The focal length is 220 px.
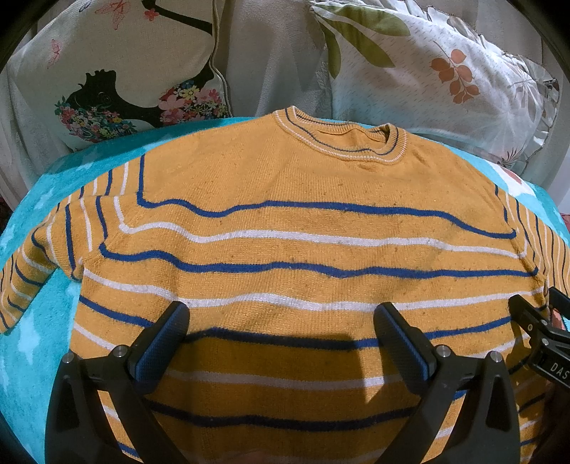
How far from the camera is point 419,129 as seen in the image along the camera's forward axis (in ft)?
0.76

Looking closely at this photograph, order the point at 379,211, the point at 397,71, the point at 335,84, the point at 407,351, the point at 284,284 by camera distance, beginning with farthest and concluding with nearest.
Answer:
the point at 335,84 > the point at 397,71 > the point at 379,211 > the point at 284,284 > the point at 407,351

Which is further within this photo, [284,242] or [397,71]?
[397,71]

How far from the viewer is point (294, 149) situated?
7.19 inches

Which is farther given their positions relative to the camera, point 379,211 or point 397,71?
point 397,71

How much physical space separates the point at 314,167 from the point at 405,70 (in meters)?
0.18

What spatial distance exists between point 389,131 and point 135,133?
33.4 cm

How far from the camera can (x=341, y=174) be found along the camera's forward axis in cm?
15.1

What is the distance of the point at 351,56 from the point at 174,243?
0.27 metres

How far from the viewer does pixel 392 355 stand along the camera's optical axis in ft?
0.26

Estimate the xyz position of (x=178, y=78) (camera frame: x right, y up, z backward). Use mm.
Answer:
(-117, 181, -178)

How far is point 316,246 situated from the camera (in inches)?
4.72

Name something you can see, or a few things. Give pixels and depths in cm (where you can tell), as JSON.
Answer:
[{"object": "small mustard-yellow sweater", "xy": [285, 228], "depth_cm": 12.5}, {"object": "turquoise blanket", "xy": [46, 200]}]

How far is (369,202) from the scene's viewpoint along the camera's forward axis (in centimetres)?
12.9

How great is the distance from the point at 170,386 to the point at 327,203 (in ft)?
0.43

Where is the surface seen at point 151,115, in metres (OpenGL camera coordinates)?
(-0.167, 0.157, -0.211)

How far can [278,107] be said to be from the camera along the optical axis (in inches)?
11.26

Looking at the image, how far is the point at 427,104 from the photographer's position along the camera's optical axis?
0.20 metres
